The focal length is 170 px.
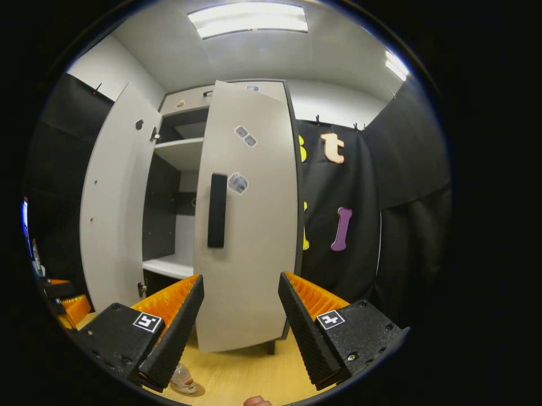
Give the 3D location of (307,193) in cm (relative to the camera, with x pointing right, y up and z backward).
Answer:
(21.0, 6.6, -96.0)

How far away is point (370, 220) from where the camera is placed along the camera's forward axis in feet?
3.12

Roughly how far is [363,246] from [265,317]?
2.801 ft

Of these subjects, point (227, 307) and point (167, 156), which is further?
point (167, 156)

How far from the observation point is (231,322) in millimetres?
315

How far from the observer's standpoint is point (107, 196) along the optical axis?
29.0 cm

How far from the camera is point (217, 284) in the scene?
32.6 centimetres

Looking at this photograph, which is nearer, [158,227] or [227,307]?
[227,307]

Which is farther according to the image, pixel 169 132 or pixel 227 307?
pixel 169 132

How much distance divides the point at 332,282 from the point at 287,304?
0.99m

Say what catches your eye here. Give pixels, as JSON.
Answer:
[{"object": "table", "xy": [241, 372]}]

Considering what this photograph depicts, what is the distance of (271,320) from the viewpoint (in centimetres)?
33.4

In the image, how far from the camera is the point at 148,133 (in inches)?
17.40

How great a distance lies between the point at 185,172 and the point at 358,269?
120.7 centimetres

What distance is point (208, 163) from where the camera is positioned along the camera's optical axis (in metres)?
0.36

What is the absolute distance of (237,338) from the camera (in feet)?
1.01

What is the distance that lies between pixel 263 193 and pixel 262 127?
212mm

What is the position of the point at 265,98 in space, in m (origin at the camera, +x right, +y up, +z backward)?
(0.006, 0.390, -0.450)
